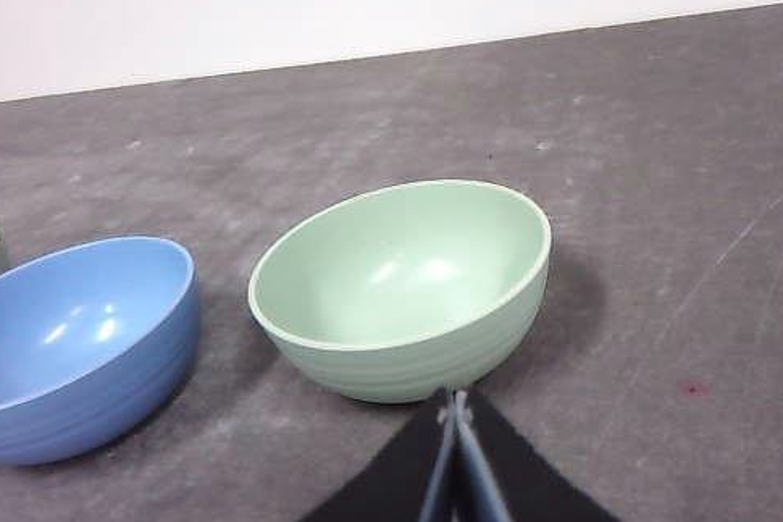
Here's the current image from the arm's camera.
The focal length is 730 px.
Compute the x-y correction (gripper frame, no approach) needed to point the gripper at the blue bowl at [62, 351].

Left: 208 mm, down: 111 mm.

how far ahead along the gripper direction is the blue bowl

229 mm.

